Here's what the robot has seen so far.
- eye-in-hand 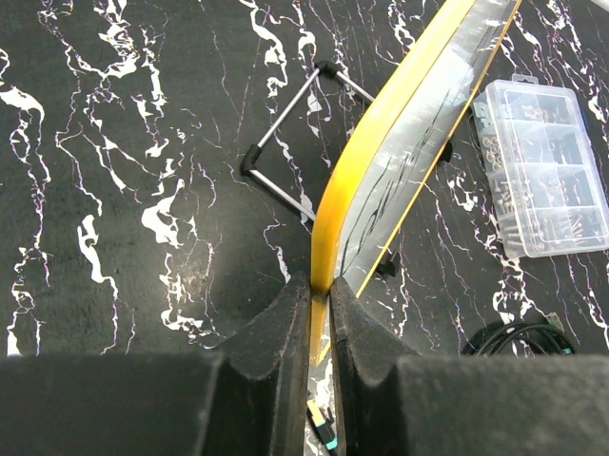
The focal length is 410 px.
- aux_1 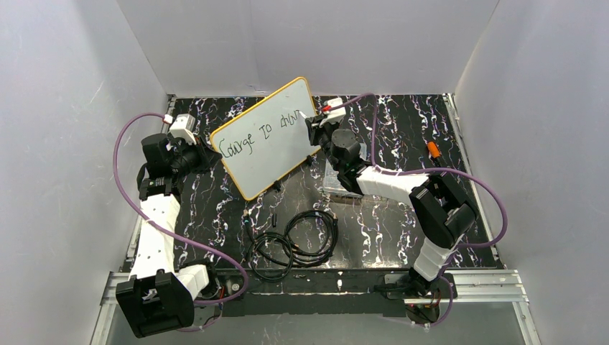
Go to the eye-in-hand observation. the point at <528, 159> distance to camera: 17.5 in
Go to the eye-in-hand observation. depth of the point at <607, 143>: 21.9 in
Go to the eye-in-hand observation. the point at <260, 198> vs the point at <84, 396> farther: the point at <260, 198>
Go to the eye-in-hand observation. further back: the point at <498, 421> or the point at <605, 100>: the point at <605, 100>
